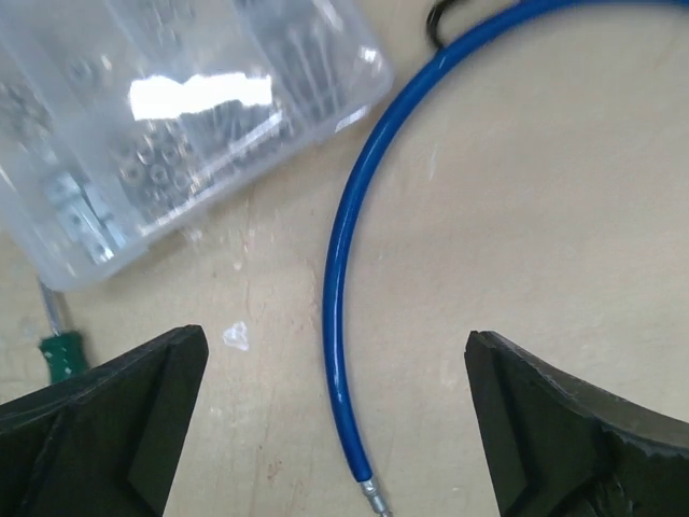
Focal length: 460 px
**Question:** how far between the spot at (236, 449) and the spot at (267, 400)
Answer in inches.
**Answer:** Roughly 1.5in.

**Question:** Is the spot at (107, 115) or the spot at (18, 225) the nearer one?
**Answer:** The spot at (107, 115).

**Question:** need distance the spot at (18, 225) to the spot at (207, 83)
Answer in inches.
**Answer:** Roughly 5.7in.

